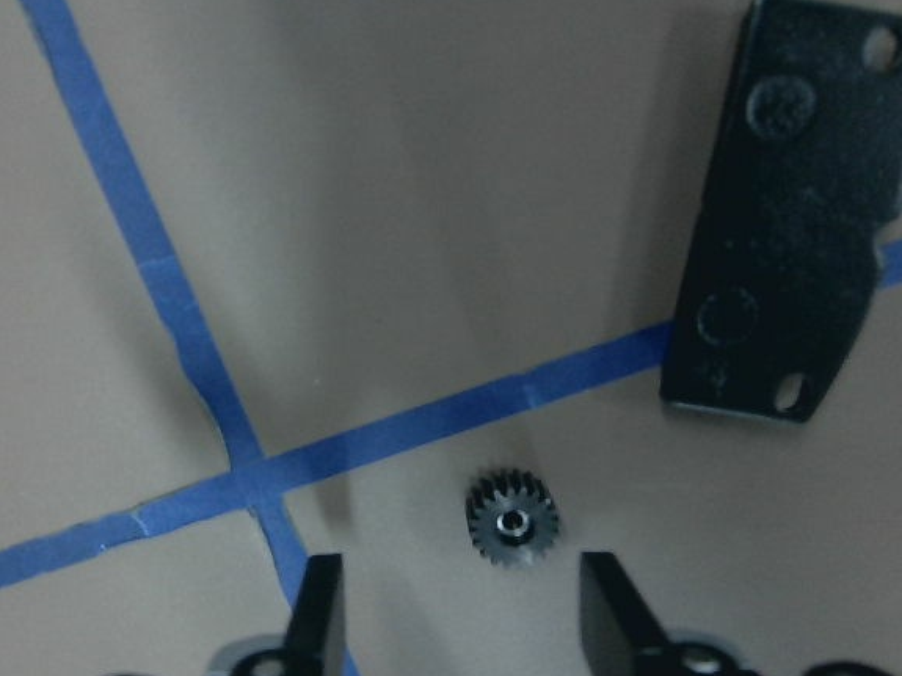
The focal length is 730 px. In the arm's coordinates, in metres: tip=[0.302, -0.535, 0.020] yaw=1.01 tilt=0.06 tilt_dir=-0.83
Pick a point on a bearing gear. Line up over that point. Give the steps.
Bearing gear: at (513, 521)
Where the gripper would land: (455, 543)
Error right in the image ≈ 0.014 m
Error up in the image ≈ 0.009 m
Image right, in the arm's axes = (cos(yaw), sin(yaw)) = (cos(1.01), sin(1.01)) = (0.532, 0.847)
Image up, in the arm's axes = (-sin(yaw), cos(yaw)) = (-0.847, 0.532)
Move = error right · image right + error up · image up = 0.014 · (0.532, 0.847) + 0.009 · (-0.847, 0.532) = (0.000, 0.017) m
Goal = tip + move = (0.302, -0.535) + (0.000, 0.017) = (0.302, -0.518) m
Distance to move = √(0.000² + 0.017²) = 0.017 m
Lined up already (within 0.02 m)? 0.017 < 0.02, so yes
